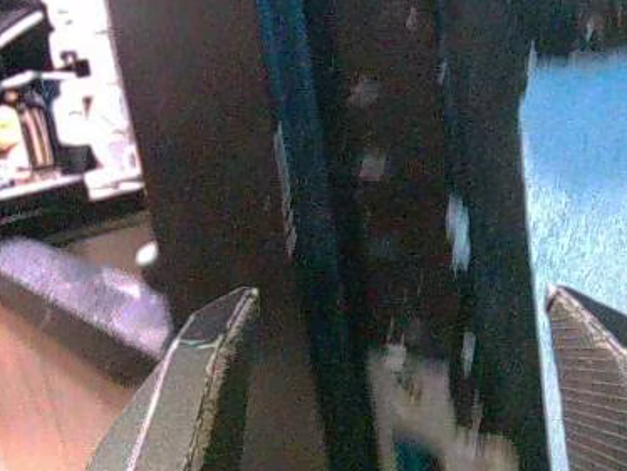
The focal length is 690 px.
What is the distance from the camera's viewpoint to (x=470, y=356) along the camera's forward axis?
148 mm

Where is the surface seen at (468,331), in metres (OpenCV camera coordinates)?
(0.033, 0.020, 0.146)

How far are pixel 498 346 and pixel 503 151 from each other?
42mm

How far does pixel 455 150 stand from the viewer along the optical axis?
5.24 inches

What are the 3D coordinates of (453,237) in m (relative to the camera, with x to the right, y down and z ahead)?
(0.028, 0.000, 0.140)

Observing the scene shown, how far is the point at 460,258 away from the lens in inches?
5.53

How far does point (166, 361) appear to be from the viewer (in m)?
0.087

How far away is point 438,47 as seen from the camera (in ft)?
0.420

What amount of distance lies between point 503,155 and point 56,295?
60.7 cm

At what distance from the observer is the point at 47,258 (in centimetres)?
78.3

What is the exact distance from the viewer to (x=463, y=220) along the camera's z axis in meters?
0.137

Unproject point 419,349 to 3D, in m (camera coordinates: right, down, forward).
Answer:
(0.025, 0.027, 0.161)

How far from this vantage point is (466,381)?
0.499ft

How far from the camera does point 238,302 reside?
100mm

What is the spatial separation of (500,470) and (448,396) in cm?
2.0
